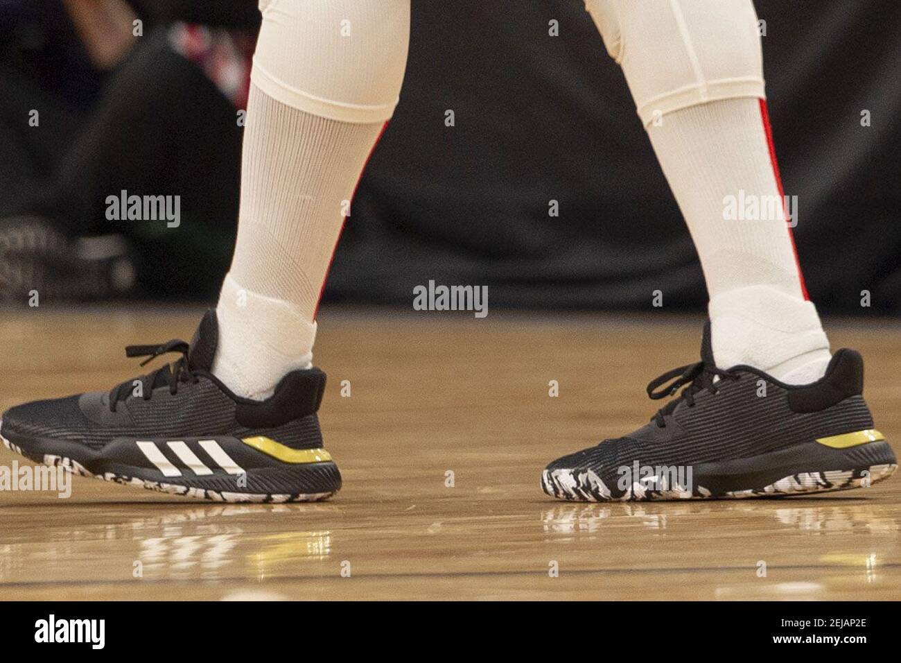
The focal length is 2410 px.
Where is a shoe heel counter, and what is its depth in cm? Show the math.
Location: (285, 401)
Edges: (240, 423), (324, 381)
Size in the image = √((324 − 240)² + (423 − 381)²) = 94 px
Physical size ≈ 9.0 cm
Distance from the camera = focal length × physical size / size in the image = 2410 × 9.0 / 94 = 230.7 cm
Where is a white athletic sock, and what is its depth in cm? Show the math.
Location: (742, 247)
Edges: (696, 107), (789, 383)
Size in the image = √((789 − 696)² + (383 − 107)²) = 291 px
Physical size ≈ 26.8 cm
Distance from the camera = focal length × physical size / size in the image = 2410 × 26.8 / 291 = 222.0 cm
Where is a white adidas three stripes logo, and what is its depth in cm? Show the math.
Location: (189, 458)
Edges: (141, 451), (242, 468)
Size in the image = √((242 − 141)² + (468 − 451)²) = 102 px
Physical size ≈ 9.8 cm
Distance from the camera = focal length × physical size / size in the image = 2410 × 9.8 / 102 = 231.5 cm
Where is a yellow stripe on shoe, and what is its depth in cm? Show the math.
Location: (287, 451)
Edges: (242, 441), (330, 459)
Size in the image = √((330 − 242)² + (459 − 441)²) = 90 px
Physical size ≈ 8.6 cm
Distance from the camera = focal length × physical size / size in the image = 2410 × 8.6 / 90 = 230.3 cm
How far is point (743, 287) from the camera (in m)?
2.22
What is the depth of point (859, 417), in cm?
224.1
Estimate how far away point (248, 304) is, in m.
2.27
